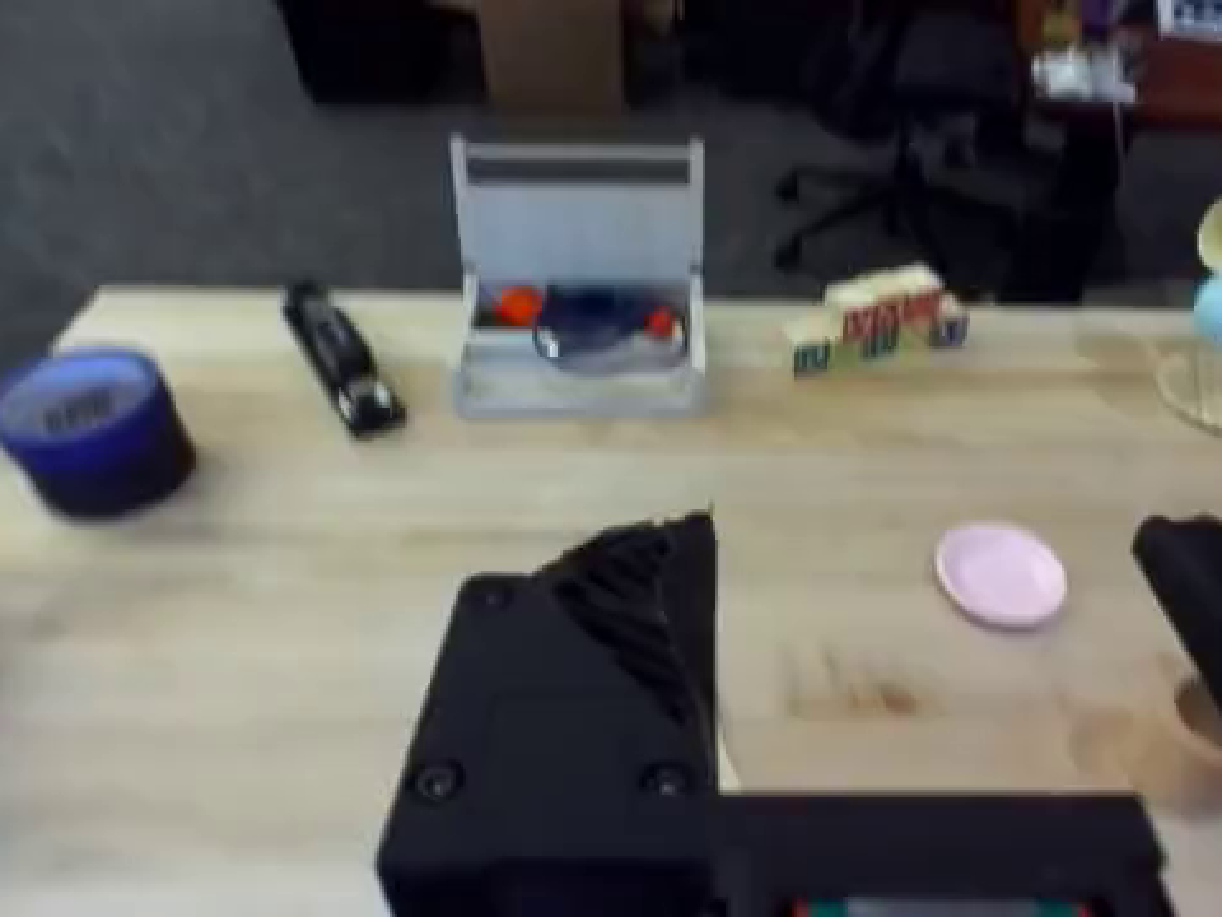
**Measured side to side, is the pink plate larger than 5 centimetres?**
Yes

**What's the distance to the pink plate from the camera position? A rough figure will do. Say it as you would aloud.**
Fifty-eight centimetres

